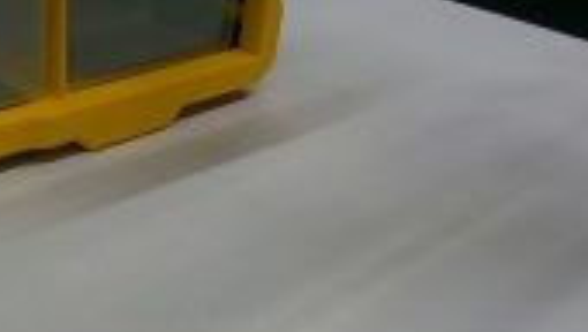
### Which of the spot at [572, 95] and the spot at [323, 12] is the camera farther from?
spot at [323, 12]

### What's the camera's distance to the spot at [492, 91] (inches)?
19.2

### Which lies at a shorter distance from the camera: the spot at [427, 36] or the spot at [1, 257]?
spot at [1, 257]

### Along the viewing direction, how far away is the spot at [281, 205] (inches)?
12.6

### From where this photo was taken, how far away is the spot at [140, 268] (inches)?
10.3

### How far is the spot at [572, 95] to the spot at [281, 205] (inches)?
10.1

